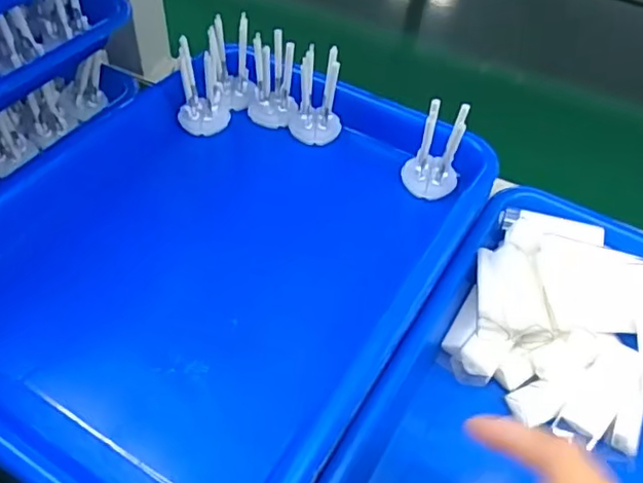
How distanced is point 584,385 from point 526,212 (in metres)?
0.124

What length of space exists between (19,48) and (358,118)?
0.234 m

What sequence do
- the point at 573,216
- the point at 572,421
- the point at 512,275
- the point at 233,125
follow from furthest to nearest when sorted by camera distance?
the point at 233,125
the point at 573,216
the point at 512,275
the point at 572,421

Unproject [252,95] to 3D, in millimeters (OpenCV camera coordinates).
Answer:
(-53, -113, 462)

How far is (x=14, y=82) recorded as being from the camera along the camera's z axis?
1.230 ft

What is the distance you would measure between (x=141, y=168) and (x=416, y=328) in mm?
222

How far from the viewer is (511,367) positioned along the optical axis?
35.1 centimetres

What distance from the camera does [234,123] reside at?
1.496 ft

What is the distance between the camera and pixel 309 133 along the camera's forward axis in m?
0.443

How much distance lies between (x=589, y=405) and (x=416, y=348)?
9.9cm

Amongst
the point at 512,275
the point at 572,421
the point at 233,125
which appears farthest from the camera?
the point at 233,125

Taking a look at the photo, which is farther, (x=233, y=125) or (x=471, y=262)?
(x=233, y=125)

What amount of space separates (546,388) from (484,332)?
4.7cm

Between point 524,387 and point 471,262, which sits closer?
point 524,387

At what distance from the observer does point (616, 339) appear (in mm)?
351

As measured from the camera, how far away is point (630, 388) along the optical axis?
1.108 ft

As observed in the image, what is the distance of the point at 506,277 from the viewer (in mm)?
370

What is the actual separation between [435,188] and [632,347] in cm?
15.5

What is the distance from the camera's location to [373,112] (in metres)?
0.442

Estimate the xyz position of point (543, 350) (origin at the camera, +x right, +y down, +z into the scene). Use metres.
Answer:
(0.131, 0.065, 0.355)

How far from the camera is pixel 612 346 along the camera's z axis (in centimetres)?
34.9

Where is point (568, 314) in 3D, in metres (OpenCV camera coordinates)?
(0.150, 0.045, 0.366)
